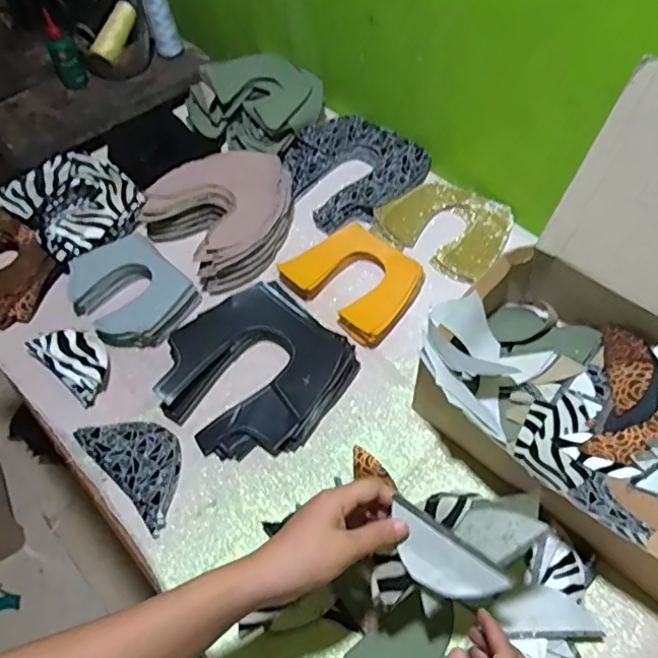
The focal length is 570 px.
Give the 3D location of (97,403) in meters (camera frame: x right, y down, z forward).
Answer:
(-0.256, 0.084, 0.637)

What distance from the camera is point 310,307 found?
69.0 centimetres

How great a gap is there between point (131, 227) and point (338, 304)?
0.30m

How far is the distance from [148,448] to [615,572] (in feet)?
1.52

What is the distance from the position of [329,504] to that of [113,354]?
1.241 feet

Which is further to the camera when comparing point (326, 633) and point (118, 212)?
point (118, 212)

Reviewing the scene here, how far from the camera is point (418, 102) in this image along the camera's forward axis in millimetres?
759

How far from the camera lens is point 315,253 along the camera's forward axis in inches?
28.52

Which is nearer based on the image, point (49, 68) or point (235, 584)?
point (235, 584)

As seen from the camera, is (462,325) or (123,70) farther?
(123,70)

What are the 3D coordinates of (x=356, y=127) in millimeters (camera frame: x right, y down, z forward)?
(41, -292, 834)

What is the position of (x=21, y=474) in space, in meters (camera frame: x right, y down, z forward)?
(-0.713, 0.340, 1.331)

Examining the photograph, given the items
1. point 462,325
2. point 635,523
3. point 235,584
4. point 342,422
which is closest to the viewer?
point 235,584

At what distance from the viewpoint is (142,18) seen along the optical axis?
3.149 feet

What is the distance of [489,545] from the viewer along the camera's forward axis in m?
0.41

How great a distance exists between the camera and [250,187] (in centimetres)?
73.4

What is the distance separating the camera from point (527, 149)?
0.69 meters

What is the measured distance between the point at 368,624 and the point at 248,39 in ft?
2.88

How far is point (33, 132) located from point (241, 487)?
70.6 cm

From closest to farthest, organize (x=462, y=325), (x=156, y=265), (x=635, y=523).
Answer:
(x=635, y=523) → (x=462, y=325) → (x=156, y=265)

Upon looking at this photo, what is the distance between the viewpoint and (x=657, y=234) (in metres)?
0.52

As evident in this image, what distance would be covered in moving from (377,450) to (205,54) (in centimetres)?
82.9

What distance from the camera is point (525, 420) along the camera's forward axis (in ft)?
1.78
